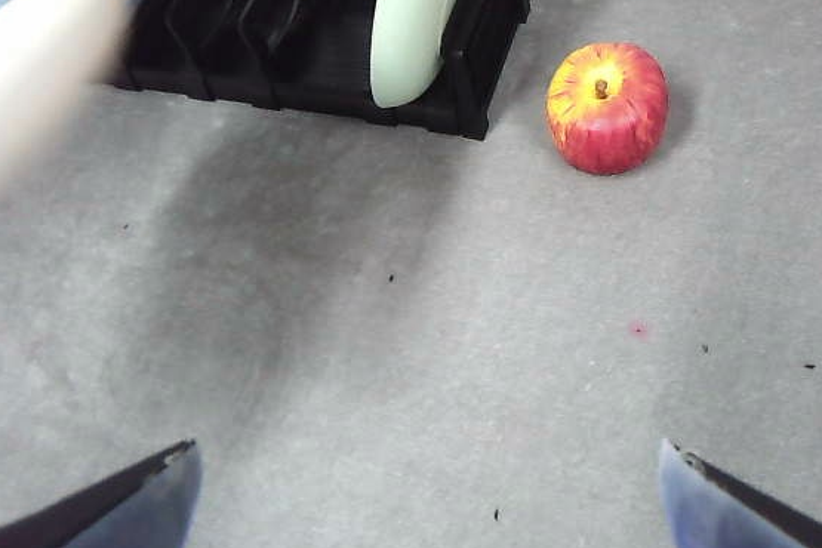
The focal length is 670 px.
- tool-frame planar fingertip move to the apple @ (606, 98): 9.2 cm to the right; 5.7 cm up
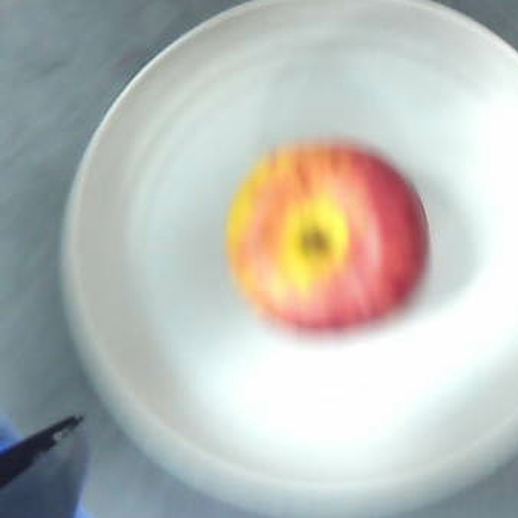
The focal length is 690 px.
- tool-frame planar fingertip move to the apple @ (327, 226): 0.1 cm to the left; 1.5 cm up
